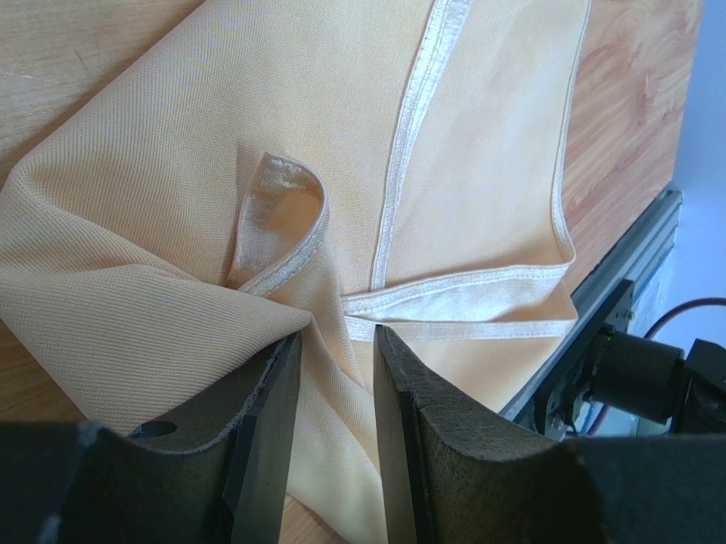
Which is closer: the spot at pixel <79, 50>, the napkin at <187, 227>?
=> the spot at pixel <79, 50>
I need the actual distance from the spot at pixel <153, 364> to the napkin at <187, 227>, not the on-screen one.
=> 3 centimeters
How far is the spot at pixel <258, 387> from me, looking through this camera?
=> 9 centimeters
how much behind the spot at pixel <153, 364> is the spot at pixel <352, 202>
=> 5 centimeters
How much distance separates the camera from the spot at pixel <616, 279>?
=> 46 centimeters
